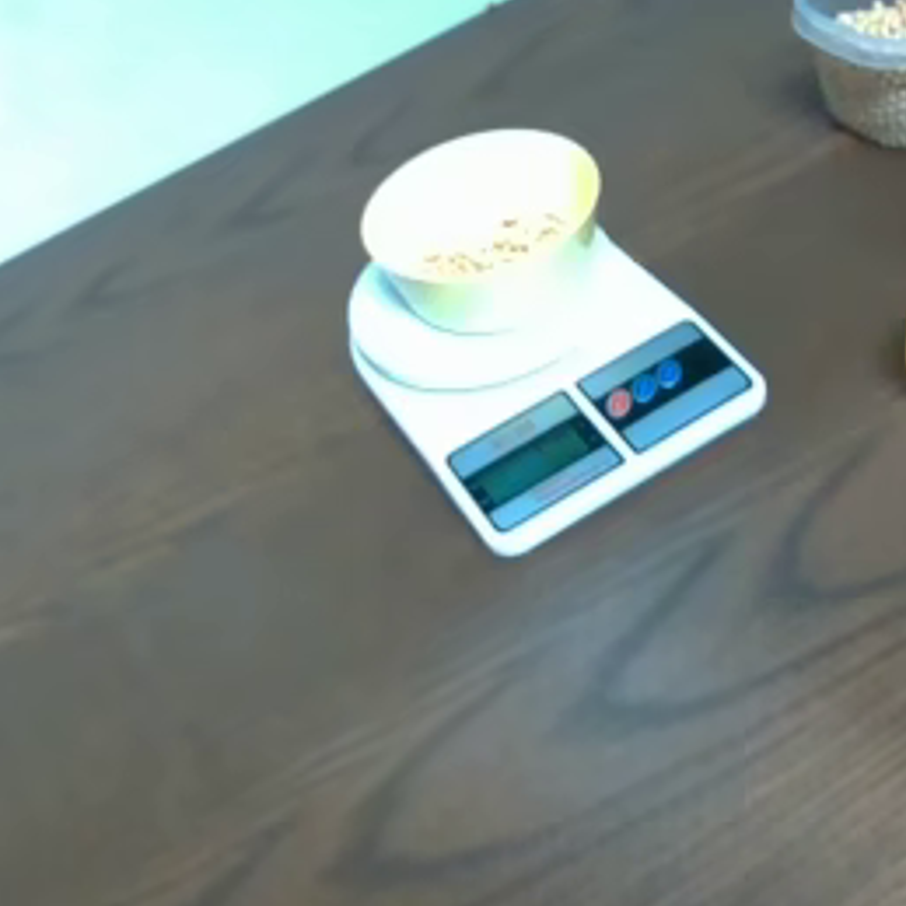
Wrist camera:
What gripper opening do I need for the bowl @ (501, 187) in centimetres? 11.9
Could you estimate how far the bowl @ (501, 187) is from the camera in centimetres? 59.4
Between the bowl @ (501, 187) and the scale @ (547, 411), what's the distance in centimetres? 13.5
Estimate depth: the scale. (in centimetres) 54.4
